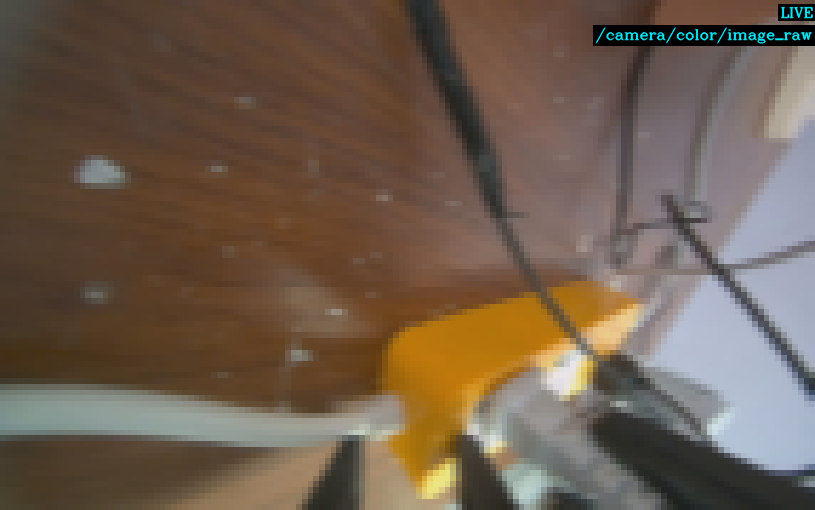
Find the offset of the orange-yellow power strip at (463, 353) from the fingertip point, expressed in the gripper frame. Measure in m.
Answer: 0.019 metres to the right / 0.019 metres up / 0.012 metres forward
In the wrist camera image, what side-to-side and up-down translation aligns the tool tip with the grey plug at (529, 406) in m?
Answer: 0.039 metres to the right / 0.009 metres up
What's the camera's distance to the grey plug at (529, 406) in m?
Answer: 0.092 metres
